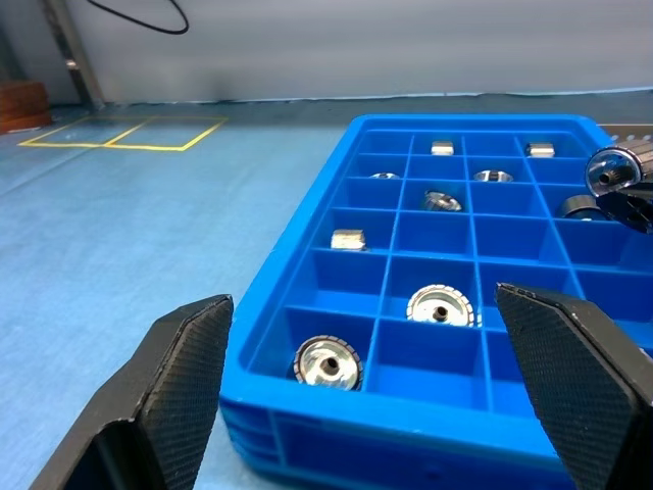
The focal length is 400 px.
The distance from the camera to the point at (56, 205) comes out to 43 cm.
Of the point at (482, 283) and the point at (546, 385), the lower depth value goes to the point at (546, 385).
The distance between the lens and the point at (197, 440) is 8 cm.
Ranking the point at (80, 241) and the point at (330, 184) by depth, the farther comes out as the point at (80, 241).
